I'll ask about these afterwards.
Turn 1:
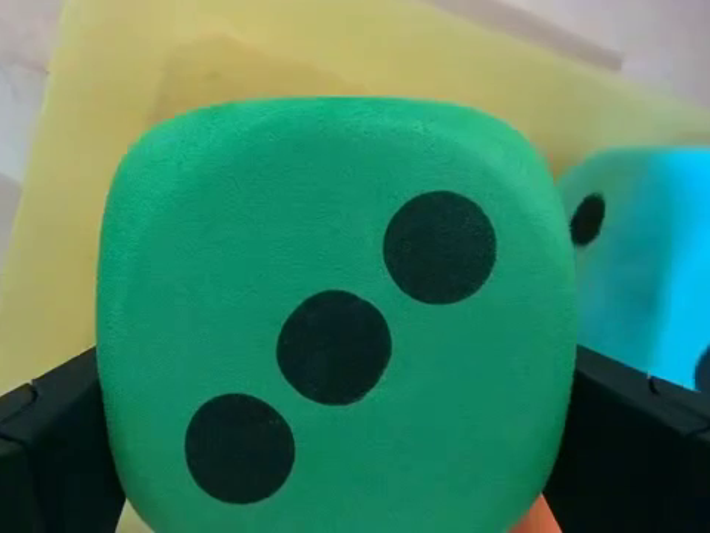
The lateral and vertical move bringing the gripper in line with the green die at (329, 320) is 0.5 cm to the left and 2.2 cm up.
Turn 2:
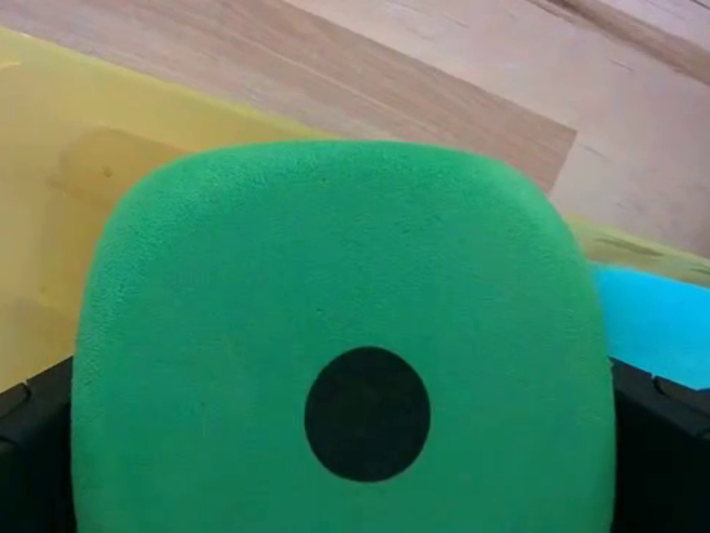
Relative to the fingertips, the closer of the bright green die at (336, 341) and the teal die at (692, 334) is the bright green die.
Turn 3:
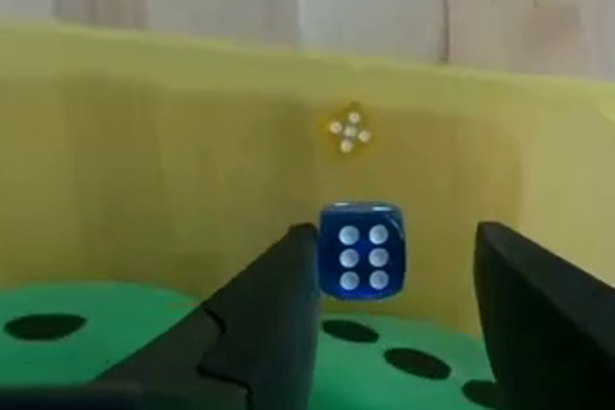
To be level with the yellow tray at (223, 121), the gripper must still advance 8.4 cm.
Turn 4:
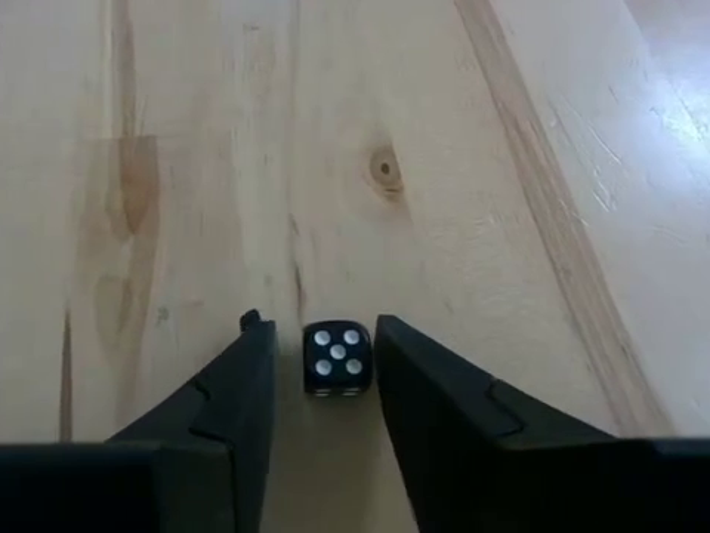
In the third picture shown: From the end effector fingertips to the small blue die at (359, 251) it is 2.0 cm.
